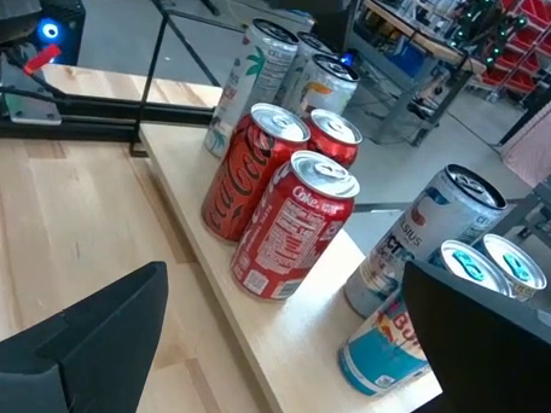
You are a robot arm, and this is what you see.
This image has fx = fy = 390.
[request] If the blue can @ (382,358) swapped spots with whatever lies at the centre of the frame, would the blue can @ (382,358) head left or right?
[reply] Left.
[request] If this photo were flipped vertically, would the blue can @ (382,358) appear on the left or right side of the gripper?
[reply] Right.
